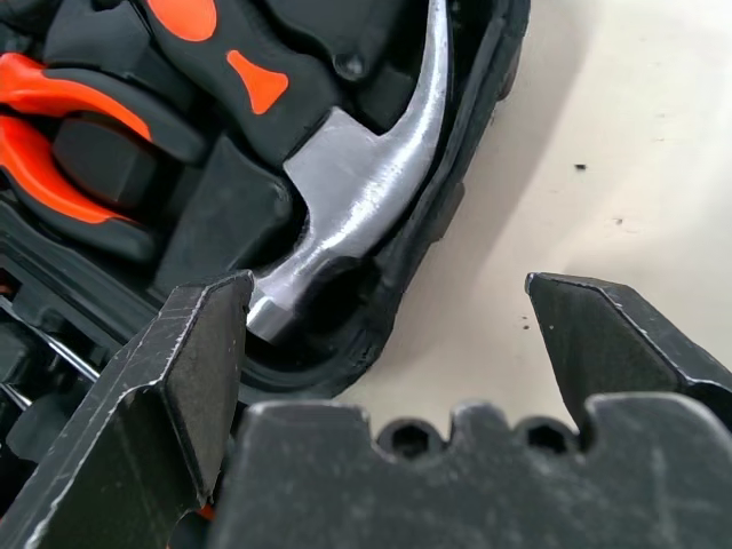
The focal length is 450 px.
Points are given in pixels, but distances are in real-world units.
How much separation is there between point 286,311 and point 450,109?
66 millimetres

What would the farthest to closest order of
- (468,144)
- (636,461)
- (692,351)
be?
(468,144), (692,351), (636,461)

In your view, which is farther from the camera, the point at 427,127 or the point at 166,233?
the point at 166,233

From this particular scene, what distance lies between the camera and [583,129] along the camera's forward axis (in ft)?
0.409

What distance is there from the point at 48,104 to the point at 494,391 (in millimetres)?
176

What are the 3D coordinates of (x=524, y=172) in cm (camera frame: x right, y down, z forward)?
(4.6, -2.8, 12.8)

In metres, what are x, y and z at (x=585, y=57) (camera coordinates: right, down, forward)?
(0.062, -0.060, 0.127)

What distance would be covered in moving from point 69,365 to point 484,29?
0.537 ft

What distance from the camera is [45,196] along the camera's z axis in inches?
5.90

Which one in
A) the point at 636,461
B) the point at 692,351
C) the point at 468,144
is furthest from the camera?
the point at 468,144

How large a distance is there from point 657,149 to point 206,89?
0.129 m

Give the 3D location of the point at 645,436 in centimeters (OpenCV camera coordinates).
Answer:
(3.0, 1.7, 4.7)

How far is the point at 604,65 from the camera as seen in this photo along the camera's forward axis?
125 mm

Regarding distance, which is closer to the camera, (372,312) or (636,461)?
(636,461)

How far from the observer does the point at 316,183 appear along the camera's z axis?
119 mm

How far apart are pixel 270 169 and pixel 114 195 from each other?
0.058 m

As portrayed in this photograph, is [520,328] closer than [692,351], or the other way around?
[692,351]

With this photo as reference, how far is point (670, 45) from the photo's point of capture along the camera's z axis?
0.395ft

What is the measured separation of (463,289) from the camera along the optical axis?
0.424 ft

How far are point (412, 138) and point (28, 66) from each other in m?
0.146

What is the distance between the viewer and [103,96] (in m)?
0.145

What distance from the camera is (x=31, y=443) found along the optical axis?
151mm

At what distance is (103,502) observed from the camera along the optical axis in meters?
0.054
